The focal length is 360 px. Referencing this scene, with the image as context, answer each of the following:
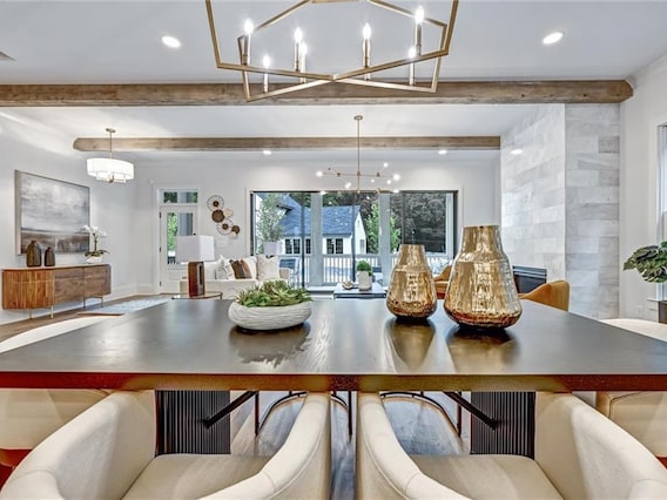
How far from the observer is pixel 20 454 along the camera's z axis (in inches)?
45.4

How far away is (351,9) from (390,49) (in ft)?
2.35

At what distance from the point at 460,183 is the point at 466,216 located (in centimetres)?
70

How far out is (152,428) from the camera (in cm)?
103

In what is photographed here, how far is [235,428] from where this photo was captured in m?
2.18

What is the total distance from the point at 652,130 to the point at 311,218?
19.3ft

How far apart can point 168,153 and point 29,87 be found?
2.92 metres

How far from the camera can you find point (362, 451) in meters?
0.77

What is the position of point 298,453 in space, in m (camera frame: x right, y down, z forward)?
(-0.06, 0.38, 0.67)

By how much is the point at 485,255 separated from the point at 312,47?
275cm

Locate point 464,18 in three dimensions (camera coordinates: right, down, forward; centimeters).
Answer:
(102, -180, 274)

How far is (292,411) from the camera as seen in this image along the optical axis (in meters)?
2.39

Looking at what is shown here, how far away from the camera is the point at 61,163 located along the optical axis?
6.07 metres

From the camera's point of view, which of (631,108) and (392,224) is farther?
(392,224)

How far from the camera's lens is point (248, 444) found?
2.00 metres

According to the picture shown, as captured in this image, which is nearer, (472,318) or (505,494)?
(505,494)

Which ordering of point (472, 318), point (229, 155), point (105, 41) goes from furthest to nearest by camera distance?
point (229, 155), point (105, 41), point (472, 318)

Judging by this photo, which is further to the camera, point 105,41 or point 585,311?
point 585,311

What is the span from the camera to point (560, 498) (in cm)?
85

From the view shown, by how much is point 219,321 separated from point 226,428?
64 centimetres

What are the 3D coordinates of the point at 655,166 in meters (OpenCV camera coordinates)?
(3.22, -0.84, 3.46)

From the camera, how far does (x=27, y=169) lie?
17.8 feet

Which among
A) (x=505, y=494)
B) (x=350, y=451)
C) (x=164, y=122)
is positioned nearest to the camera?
(x=505, y=494)
